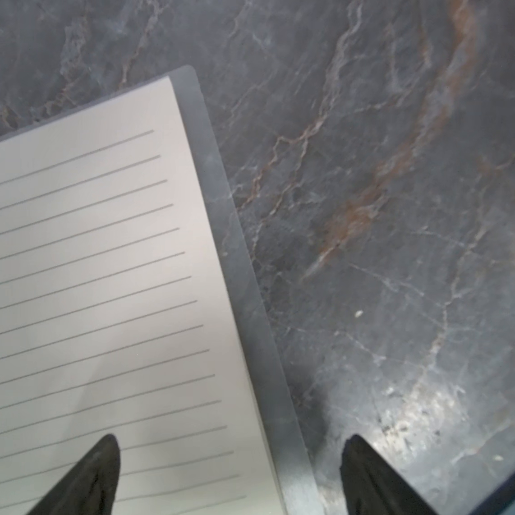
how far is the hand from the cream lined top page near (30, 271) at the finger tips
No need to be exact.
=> 0.09 meters
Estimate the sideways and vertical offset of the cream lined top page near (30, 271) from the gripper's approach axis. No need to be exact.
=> left 0.07 meters and up 0.04 meters
